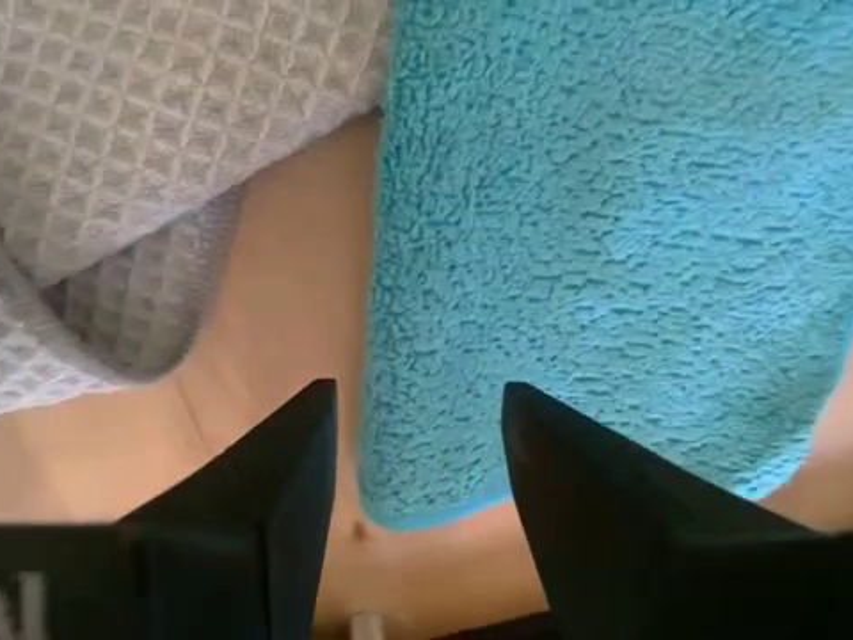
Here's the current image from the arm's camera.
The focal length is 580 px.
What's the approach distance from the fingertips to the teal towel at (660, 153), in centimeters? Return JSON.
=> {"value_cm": 5.3}
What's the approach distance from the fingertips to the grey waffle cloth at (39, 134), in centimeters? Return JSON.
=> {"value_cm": 3.1}
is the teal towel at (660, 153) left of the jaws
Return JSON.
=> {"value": false}
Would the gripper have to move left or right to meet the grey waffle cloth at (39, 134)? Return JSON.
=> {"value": "left"}
